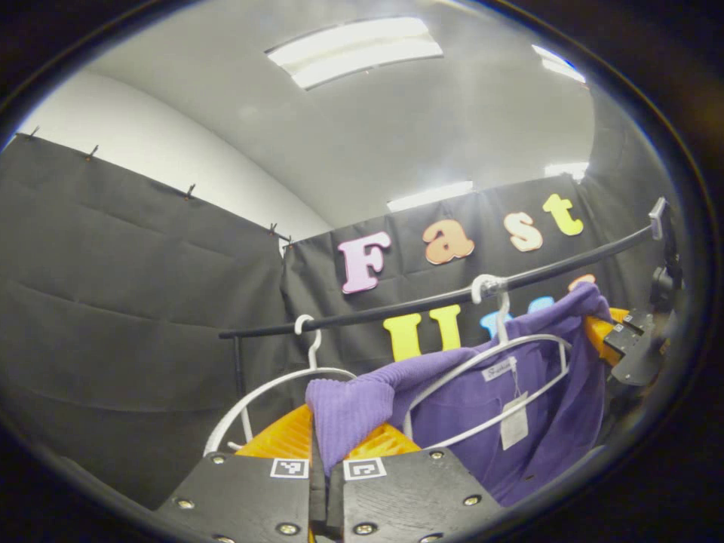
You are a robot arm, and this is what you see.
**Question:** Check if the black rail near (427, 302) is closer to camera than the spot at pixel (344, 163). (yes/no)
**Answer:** Yes

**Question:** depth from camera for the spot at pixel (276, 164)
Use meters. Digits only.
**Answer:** 2.092

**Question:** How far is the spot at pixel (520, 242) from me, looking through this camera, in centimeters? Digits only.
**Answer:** 95.7

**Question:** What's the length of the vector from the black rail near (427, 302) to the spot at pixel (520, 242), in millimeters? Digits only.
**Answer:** 970

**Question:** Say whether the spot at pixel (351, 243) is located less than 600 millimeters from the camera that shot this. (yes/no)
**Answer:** No

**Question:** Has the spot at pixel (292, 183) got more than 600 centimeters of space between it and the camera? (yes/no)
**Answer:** No

